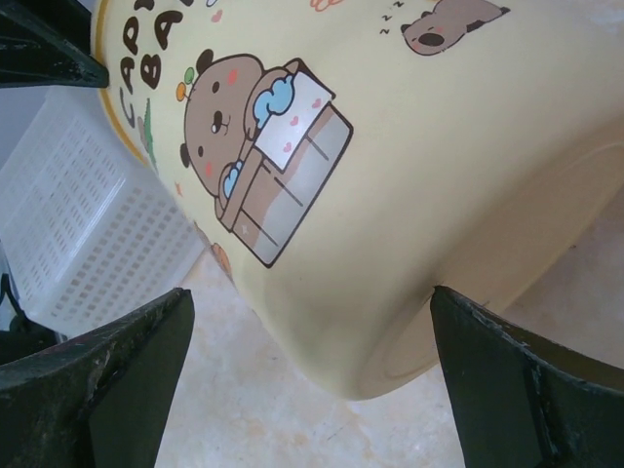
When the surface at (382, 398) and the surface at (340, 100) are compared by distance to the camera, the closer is the surface at (340, 100).
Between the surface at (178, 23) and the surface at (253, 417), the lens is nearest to the surface at (178, 23).
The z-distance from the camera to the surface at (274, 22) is 173 millimetres.
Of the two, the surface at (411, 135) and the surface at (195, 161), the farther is the surface at (195, 161).
